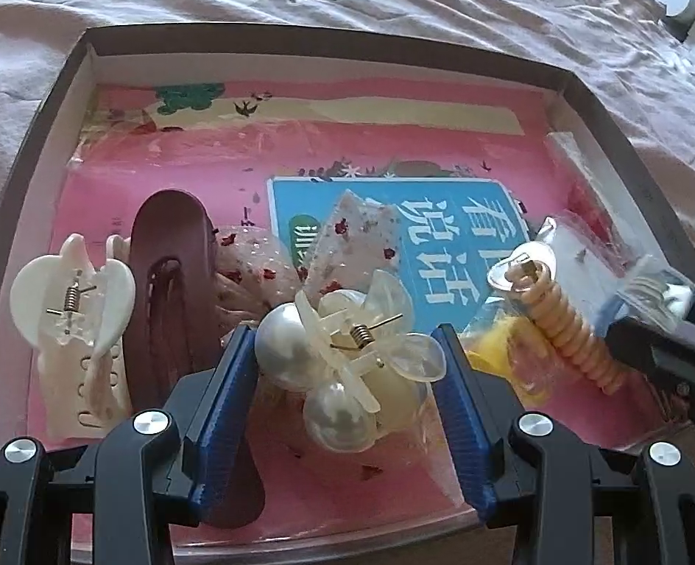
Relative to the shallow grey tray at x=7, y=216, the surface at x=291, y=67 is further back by 10 cm.
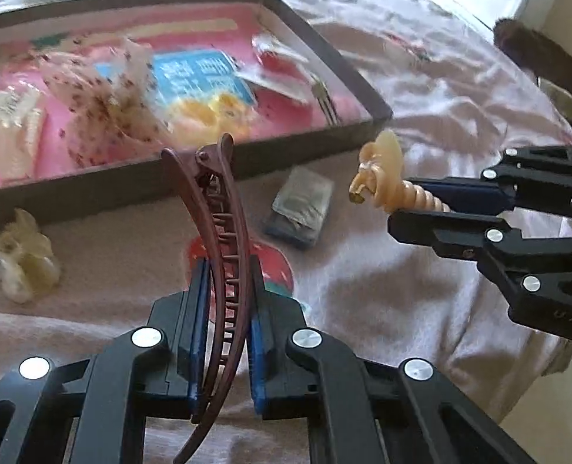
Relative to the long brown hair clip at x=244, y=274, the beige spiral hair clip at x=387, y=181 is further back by 6 cm.
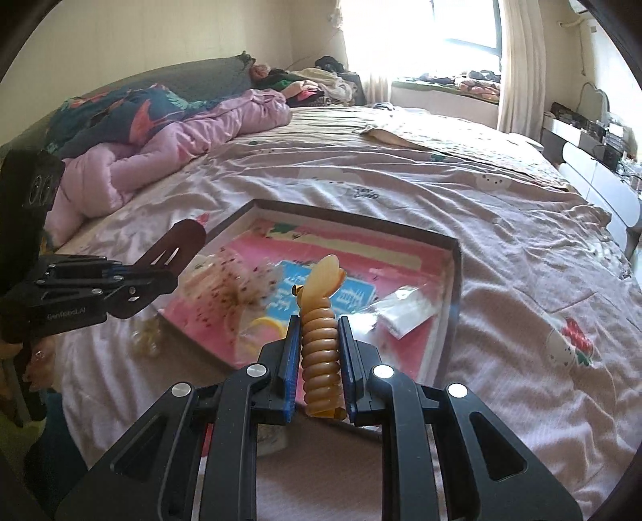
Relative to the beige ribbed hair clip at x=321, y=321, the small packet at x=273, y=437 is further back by 3 cm.
